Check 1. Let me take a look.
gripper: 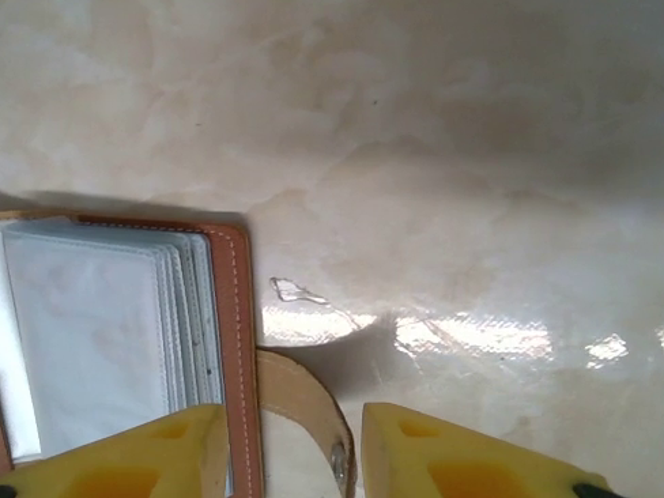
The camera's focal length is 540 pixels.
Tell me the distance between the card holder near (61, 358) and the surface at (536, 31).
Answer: 0.165 m
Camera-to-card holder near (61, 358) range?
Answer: 0.169 m
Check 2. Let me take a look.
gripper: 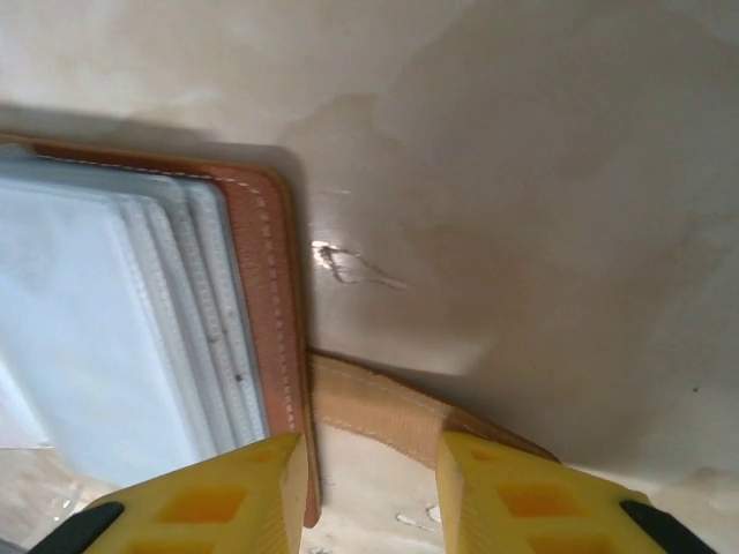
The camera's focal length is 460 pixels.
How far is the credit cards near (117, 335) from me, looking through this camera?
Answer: 0.095 m
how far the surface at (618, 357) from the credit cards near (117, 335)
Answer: 0.097 m
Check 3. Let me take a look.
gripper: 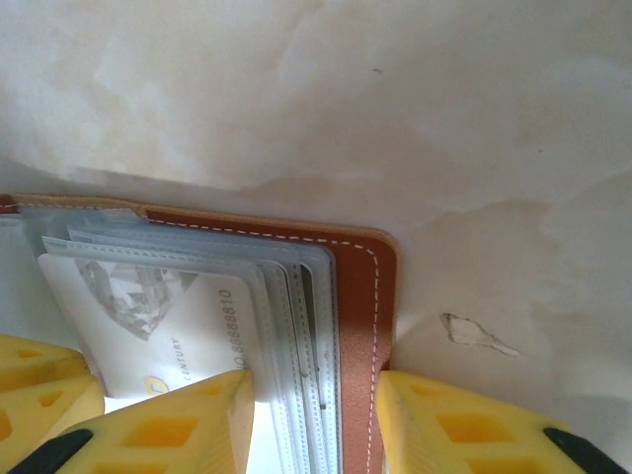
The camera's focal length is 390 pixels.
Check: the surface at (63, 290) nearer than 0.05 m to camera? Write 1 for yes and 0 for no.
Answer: 0
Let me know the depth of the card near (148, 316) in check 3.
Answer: 0.091 m
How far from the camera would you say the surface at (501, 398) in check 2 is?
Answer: 0.089 m
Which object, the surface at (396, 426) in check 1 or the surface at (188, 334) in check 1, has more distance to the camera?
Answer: the surface at (188, 334) in check 1
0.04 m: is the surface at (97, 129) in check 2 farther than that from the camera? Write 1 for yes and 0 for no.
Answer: 1
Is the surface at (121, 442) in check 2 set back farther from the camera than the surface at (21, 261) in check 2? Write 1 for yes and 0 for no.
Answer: 1
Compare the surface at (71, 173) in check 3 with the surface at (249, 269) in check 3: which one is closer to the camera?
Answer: the surface at (249, 269) in check 3
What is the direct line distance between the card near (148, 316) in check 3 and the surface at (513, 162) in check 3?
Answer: 0.082 m
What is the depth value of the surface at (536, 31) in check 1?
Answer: 0.121 m
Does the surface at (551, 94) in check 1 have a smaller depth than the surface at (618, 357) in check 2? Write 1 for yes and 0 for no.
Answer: 0
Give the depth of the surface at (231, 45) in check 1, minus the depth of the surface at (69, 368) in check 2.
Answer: 0.028 m
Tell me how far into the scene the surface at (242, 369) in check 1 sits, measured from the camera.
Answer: 0.165 m
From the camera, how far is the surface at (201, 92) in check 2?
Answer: 0.077 m
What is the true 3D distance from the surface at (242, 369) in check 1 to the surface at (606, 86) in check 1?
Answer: 0.123 m
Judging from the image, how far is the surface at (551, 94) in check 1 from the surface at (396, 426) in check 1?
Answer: 0.085 m
